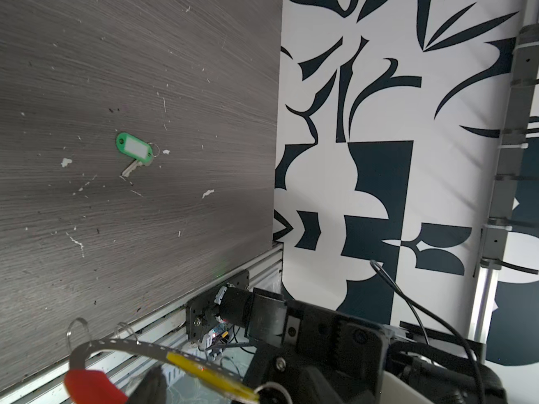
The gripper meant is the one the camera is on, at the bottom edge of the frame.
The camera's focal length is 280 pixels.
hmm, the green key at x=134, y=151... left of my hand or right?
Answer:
left
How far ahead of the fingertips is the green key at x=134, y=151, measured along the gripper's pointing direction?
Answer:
27.8cm
